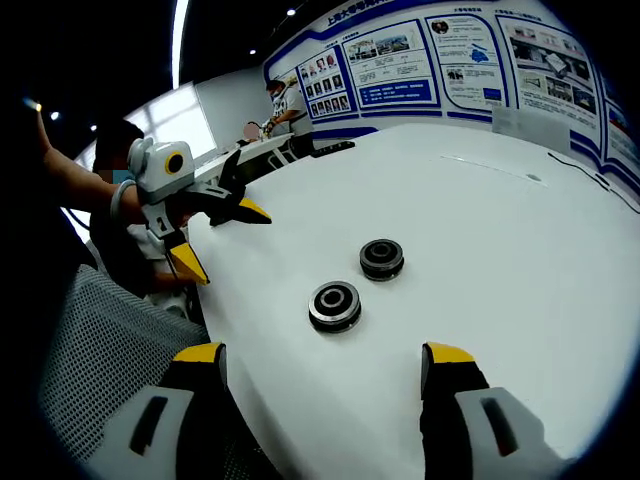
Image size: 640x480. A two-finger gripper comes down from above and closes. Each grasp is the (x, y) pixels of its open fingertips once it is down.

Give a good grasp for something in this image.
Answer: [[298, 323], [371, 297]]

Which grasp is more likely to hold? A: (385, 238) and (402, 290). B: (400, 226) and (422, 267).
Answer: A

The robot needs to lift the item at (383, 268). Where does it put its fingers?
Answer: [[351, 266], [413, 260]]

